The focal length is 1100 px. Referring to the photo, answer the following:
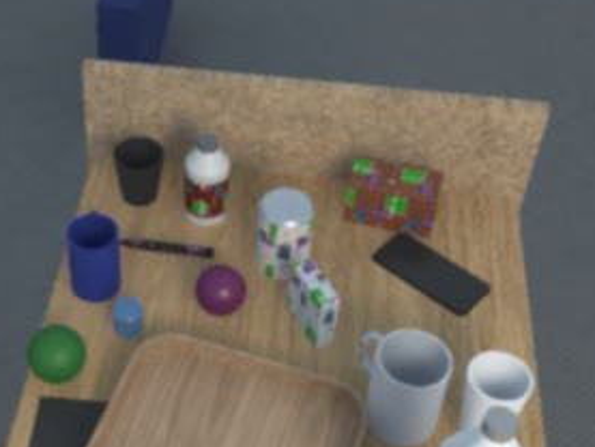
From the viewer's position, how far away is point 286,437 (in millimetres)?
1331

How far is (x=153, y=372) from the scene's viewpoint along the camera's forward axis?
4.526 ft

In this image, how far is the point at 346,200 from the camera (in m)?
1.581

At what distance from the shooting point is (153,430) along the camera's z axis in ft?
4.325

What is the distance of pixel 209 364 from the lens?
4.585 ft

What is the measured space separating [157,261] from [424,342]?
0.401 metres

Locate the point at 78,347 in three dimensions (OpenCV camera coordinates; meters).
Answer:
(-0.266, 0.151, 1.327)

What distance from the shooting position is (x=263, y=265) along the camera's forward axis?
150.7 centimetres

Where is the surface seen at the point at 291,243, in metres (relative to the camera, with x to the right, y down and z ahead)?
(-0.009, 0.027, 1.463)

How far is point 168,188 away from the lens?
1.629 m

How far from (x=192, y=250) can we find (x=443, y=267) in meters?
0.347

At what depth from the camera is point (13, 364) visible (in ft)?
8.209
